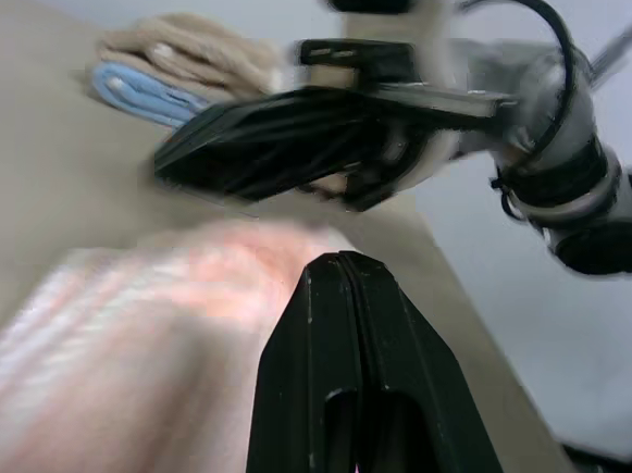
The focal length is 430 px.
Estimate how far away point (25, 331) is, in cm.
14.2
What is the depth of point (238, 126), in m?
0.133
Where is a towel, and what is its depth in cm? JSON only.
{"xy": [123, 87], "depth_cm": 36.4}
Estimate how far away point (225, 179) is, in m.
0.138
